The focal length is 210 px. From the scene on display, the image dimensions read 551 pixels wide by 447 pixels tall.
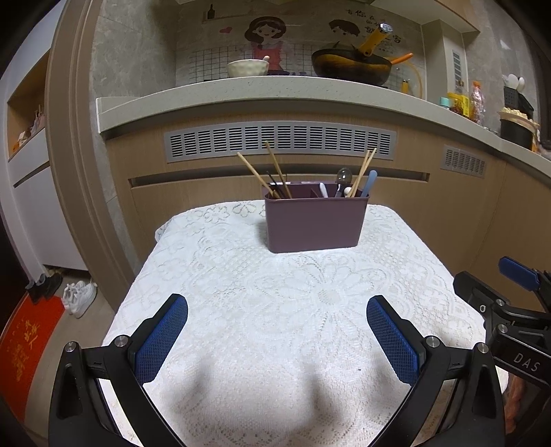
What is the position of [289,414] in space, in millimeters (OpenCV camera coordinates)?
(14, 179, 151)

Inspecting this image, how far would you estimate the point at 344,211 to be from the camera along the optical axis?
0.349 metres

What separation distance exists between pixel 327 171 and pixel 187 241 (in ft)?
1.209

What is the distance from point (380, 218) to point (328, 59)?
53.0cm

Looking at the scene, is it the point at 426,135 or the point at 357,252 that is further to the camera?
the point at 426,135

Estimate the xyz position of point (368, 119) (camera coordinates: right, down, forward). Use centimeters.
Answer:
(22.6, -27.4, 42.8)

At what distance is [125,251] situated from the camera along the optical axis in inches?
21.29

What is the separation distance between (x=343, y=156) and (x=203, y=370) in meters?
0.511

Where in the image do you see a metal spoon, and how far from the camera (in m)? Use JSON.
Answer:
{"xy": [343, 177], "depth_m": 0.402}

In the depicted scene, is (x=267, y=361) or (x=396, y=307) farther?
(x=396, y=307)

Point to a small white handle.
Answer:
(323, 189)

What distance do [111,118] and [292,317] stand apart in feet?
1.995

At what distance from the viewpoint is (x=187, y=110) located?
1.333 feet

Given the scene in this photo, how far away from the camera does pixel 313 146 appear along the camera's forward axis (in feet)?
1.524

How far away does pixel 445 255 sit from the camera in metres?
0.659

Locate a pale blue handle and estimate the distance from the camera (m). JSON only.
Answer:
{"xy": [370, 181], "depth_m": 0.343}

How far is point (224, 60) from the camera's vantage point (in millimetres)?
739

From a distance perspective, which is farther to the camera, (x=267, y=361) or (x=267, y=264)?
(x=267, y=264)

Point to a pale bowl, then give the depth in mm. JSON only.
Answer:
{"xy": [246, 68], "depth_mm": 411}

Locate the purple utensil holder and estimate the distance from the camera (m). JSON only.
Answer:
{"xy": [315, 222], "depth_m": 0.353}

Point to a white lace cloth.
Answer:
[276,309]

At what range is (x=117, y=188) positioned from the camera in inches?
19.23

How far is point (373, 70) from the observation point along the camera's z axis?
0.479 meters
